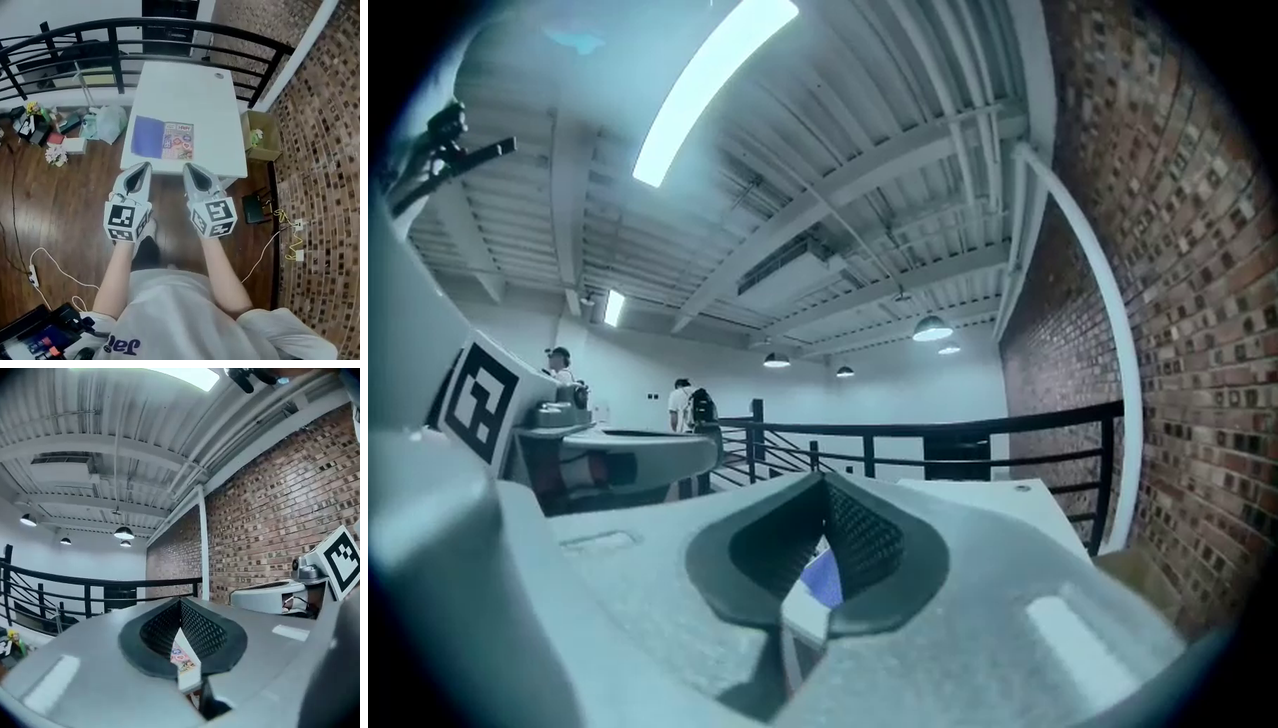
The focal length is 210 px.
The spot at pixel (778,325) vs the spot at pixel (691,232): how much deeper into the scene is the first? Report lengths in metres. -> 2.61
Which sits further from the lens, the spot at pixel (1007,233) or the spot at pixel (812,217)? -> spot at pixel (1007,233)
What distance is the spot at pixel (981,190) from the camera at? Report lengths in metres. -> 1.35
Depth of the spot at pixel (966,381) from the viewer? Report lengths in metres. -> 5.13
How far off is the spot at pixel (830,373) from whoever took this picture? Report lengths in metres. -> 6.53
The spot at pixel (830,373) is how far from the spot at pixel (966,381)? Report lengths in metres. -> 3.88
